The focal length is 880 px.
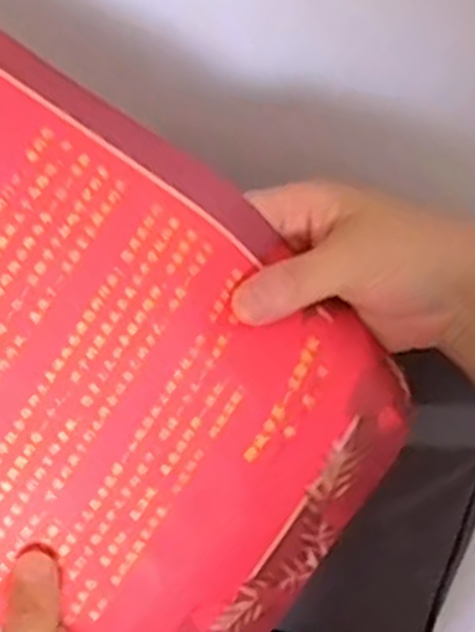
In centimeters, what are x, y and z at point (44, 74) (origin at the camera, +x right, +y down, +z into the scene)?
(-7.2, -8.8, 33.7)

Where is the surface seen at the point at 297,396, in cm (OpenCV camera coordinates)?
(2.4, 3.3, 35.4)

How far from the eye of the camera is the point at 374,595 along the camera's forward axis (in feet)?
2.072

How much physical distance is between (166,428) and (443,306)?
0.129 m

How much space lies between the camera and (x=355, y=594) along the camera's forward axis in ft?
2.075

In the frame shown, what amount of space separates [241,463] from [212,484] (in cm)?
1.4

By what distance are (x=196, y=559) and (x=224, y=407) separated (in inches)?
2.46

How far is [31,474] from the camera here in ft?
1.050

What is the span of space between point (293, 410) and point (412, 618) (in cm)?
35.0

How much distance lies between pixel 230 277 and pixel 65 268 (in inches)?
2.56

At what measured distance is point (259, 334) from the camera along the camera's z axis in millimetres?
350

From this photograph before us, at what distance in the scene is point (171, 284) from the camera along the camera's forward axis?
337mm

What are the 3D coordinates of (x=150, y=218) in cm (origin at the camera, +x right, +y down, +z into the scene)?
(-3.3, -3.6, 33.8)

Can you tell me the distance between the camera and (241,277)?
1.157 feet

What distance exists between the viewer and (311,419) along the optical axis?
1.166 feet

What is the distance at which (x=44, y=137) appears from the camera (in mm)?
330

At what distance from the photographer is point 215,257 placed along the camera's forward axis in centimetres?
34.7

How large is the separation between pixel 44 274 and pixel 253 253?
0.084m
